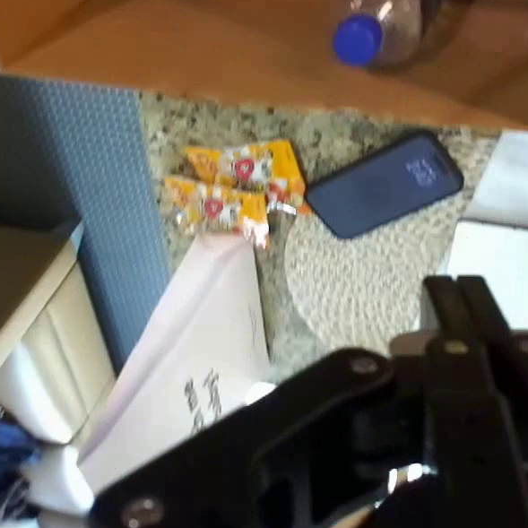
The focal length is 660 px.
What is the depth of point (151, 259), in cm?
222.0
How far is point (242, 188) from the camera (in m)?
0.655
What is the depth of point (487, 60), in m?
0.496
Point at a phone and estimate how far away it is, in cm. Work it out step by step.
Pixel: (383, 186)
Opposite edges: (365, 153), (400, 218)
Apparent size = √((400 - 365)² + (218 - 153)²) = 74 px
True size ≈ 7.5 cm
Distance = focal length × true size / apparent size = 660 × 7.5 / 74 = 66.9 cm
